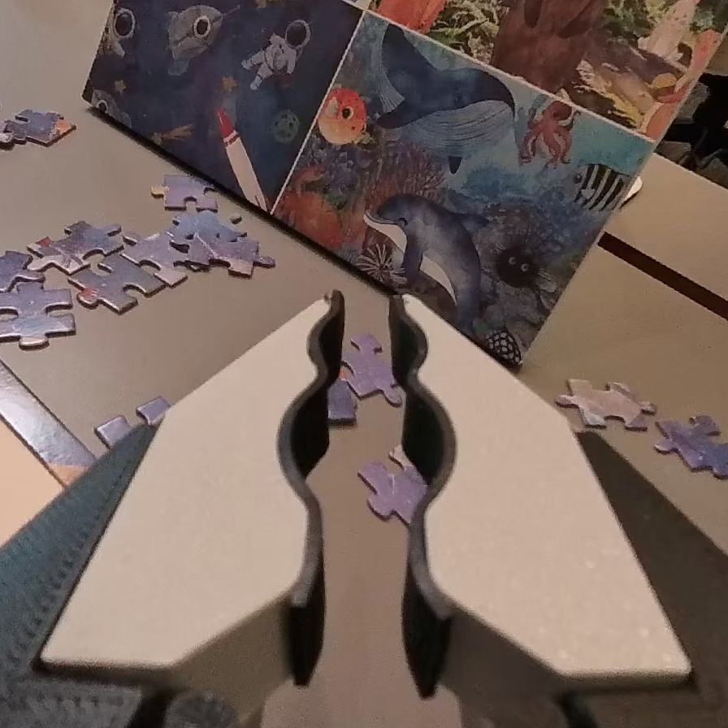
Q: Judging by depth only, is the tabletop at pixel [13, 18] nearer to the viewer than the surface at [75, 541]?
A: No
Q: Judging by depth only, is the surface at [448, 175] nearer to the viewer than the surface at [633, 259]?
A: Yes
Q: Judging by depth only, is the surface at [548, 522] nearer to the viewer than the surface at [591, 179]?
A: Yes
